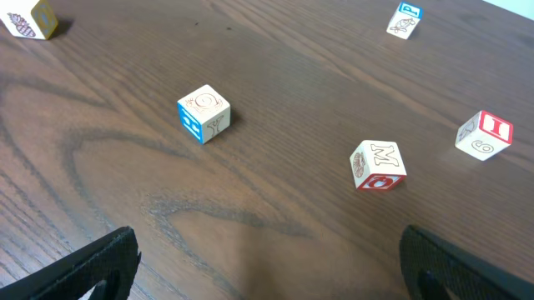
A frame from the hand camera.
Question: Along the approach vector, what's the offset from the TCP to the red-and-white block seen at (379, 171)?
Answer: About 105 mm.

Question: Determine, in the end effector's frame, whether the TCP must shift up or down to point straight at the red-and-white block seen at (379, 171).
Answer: Down.

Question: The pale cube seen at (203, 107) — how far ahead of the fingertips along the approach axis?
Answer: About 132 mm.

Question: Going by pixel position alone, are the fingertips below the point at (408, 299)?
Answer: No.

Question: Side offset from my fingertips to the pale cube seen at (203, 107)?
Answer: Left: 48 mm.

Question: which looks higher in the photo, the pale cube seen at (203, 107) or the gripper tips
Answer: The pale cube seen at (203, 107).

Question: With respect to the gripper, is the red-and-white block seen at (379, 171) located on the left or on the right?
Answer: Right.

